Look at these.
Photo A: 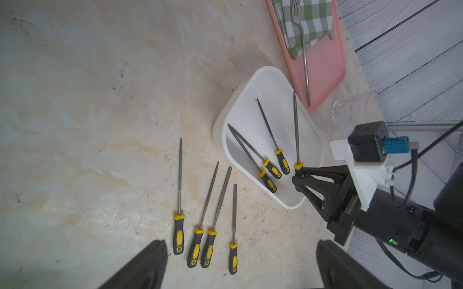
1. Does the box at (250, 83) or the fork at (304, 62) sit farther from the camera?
the fork
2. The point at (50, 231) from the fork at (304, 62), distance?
around 49.7cm
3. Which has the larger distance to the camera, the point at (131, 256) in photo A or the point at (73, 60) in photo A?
the point at (131, 256) in photo A
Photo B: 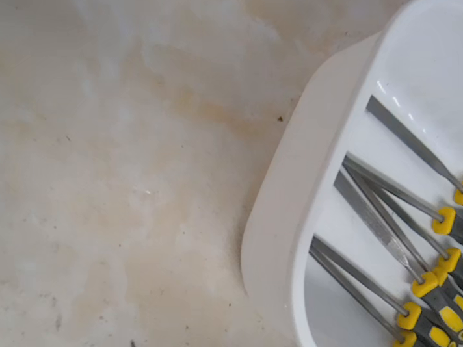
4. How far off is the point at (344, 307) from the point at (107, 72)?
around 17.6cm
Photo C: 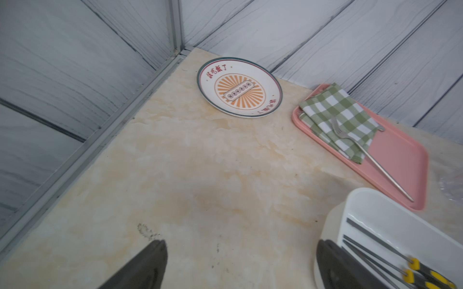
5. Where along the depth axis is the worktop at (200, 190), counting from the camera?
around 25.2cm
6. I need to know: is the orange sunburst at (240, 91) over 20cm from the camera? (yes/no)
yes
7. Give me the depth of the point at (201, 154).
around 28.4cm
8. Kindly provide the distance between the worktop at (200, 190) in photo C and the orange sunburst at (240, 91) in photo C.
around 24.6cm
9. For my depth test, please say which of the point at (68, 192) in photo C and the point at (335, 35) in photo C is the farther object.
the point at (335, 35) in photo C
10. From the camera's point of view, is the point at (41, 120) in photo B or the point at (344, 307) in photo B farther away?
the point at (344, 307) in photo B
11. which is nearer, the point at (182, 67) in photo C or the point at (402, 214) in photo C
the point at (402, 214) in photo C
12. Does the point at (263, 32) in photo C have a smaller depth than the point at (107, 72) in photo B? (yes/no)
no
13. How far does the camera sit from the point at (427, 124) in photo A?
around 64.6cm
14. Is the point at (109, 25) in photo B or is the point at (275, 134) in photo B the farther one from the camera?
the point at (275, 134) in photo B
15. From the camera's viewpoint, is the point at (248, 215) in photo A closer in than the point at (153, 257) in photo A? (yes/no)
no
